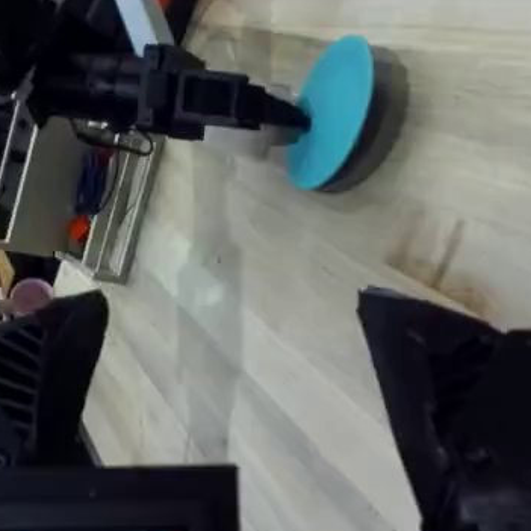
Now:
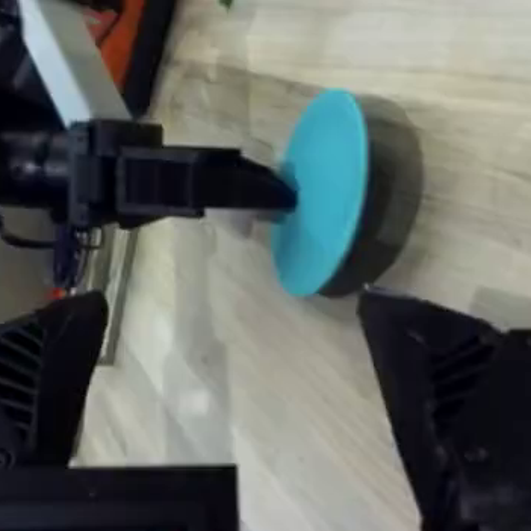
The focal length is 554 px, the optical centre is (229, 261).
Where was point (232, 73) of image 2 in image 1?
[256, 33]
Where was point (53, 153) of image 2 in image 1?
[123, 73]
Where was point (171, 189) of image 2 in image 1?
[220, 102]
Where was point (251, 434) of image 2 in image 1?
[260, 309]
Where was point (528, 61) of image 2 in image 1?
[486, 17]
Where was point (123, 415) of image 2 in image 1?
[135, 323]
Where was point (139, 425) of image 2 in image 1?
[152, 327]
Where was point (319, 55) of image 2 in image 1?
[333, 17]
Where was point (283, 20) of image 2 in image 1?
out of view
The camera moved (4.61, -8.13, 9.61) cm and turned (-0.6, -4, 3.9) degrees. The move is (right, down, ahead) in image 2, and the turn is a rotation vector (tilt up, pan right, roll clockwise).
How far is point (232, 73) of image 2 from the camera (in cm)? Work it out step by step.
Match in image 1: (256, 33)
Lens distortion: small
With the camera's turn undone = (256, 33) rotated by (0.6, 4, -3.9) degrees = (279, 22)
Disparity in y = 22 - 73 = -51 px
Pixels from centre = 22 - 261 = -239 px
Depth = (focal length · move down - pixels from centre · move ahead) / disparity = (554 · (-8.13) - (-239) · 9.61) / (-51) = (-4504.02 - (-2296.79)) / (-51) = -2207.23 / (-51) = 43.3 cm
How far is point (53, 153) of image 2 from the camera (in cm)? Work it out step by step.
Match in image 1: (123, 73)
Lens distortion: small
With the camera's turn undone = (123, 73) rotated by (0.6, 4, -3.9) degrees = (150, 75)
Disparity in x = 150 - 53 = 97 px
Pixels from centre = 150 - 229 = -79 px
Depth = (focal length · move right - pixels from centre · move ahead) / disparity = (554 · 4.61 - (-79) · 9.61) / 97 = (2553.94 - (-759.19)) / 97 = 3313.13 / 97 = 34.2 cm
